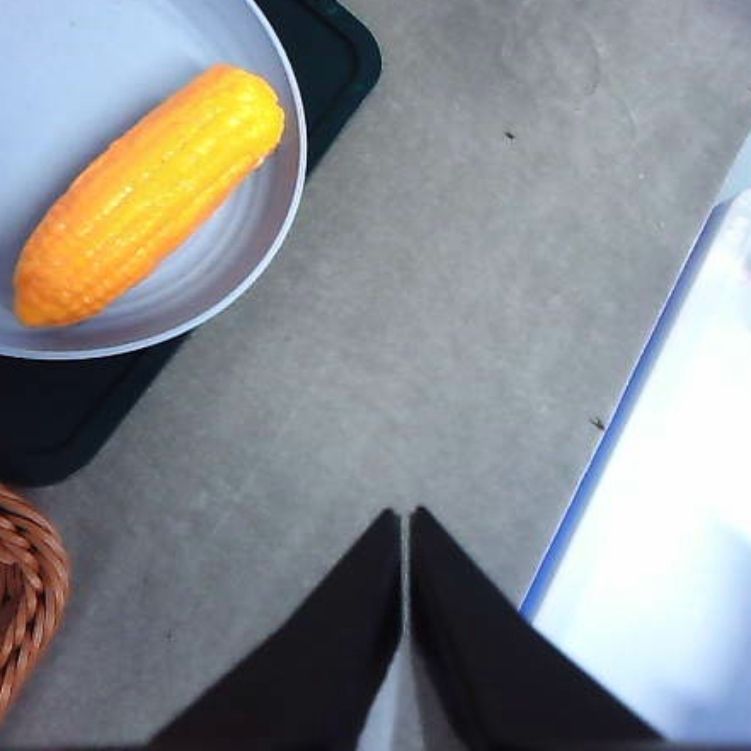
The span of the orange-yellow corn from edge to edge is 4.7cm.
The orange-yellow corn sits 30.3cm from the camera.
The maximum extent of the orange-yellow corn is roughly 13.9cm.
